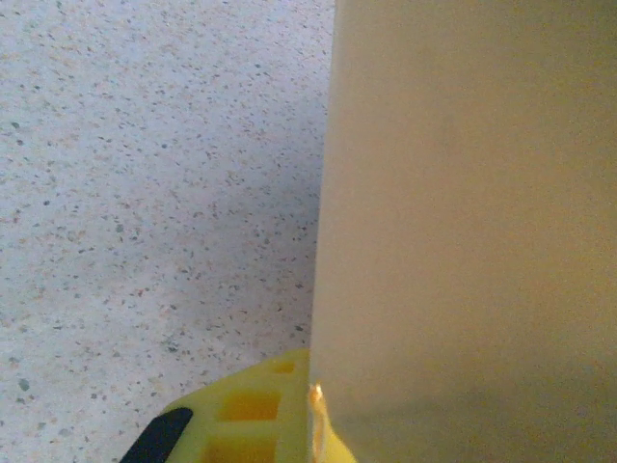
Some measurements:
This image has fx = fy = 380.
Query: Along the viewing direction, how far away is the spot at 292,434?
Result: 0.056 metres
Query: Along the viewing direction, how far away is the spot at 214,449?
Result: 0.058 metres
Query: Along the viewing direction, how far away is the spot at 100,448?
Result: 0.169 metres
